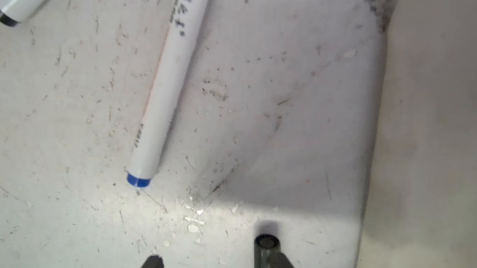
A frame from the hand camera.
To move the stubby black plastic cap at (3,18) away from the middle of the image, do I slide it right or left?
Left.
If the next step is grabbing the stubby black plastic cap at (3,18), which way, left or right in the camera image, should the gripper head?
Left.
